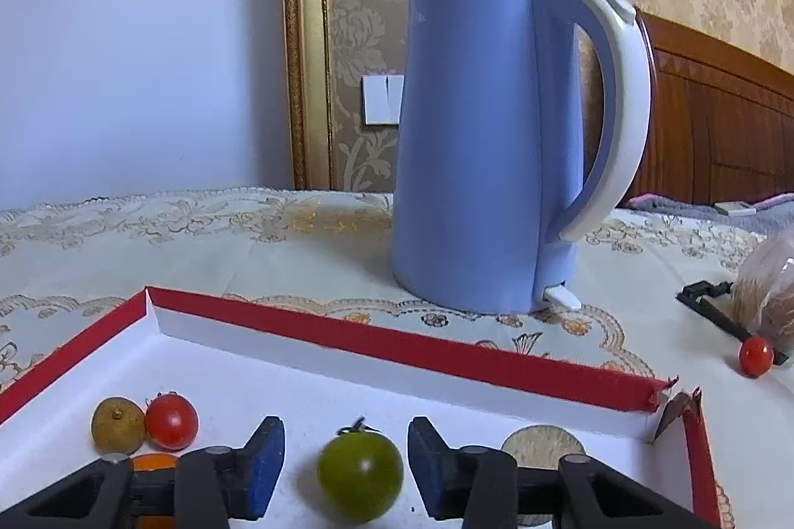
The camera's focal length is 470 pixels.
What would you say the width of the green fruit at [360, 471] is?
34 millimeters

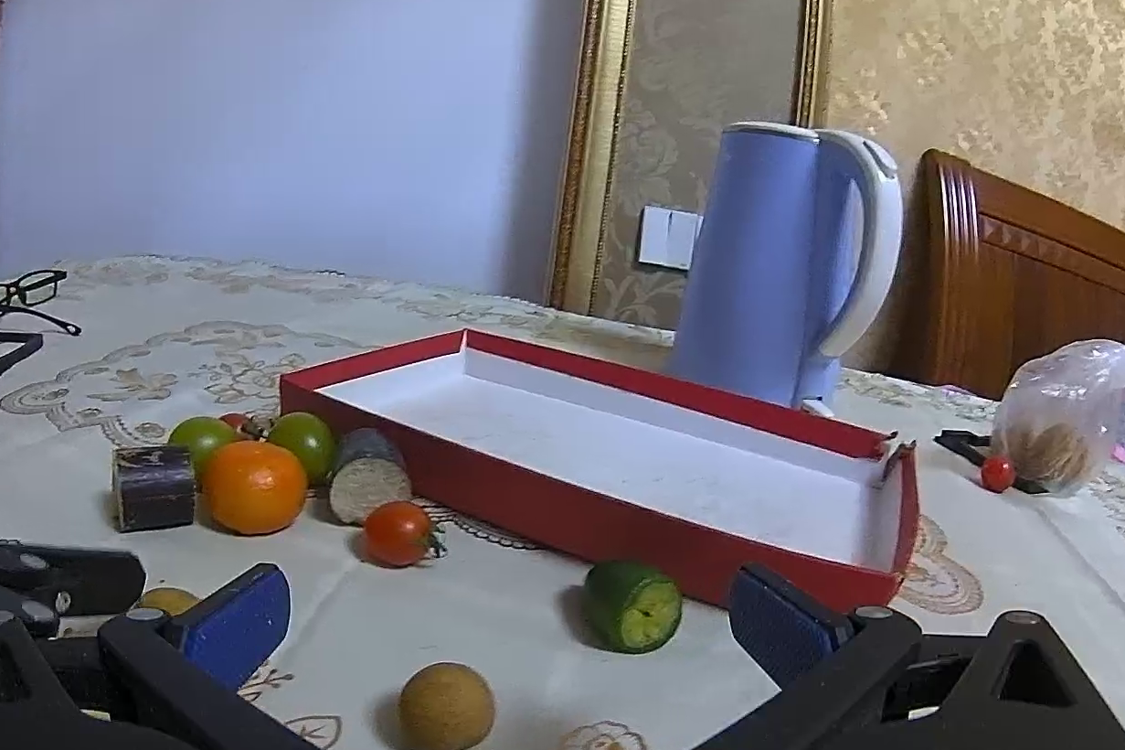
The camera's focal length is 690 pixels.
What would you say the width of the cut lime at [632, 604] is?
34 millimeters

